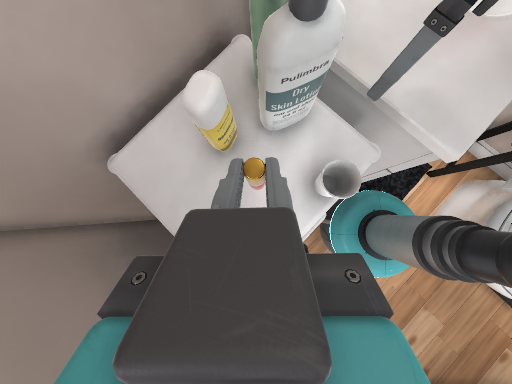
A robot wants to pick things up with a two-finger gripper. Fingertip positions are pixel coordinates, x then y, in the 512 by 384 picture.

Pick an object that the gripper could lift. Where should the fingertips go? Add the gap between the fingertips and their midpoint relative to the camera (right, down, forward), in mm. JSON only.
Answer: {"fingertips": [[182, 92], [237, 118]], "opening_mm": 78, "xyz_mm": [-56, -104, 218]}

